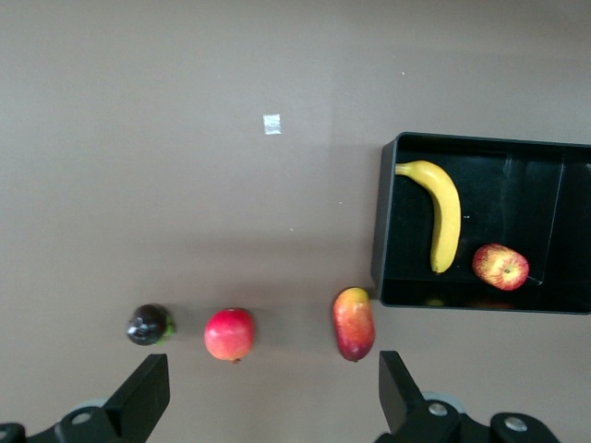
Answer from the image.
how wide would u say the red-yellow fruit at column 352, row 308 is
(Unit: inches) Digits only.

2.3

What is the longest dimension of the red-yellow fruit at column 352, row 308 in inches? Digits only.

4.4

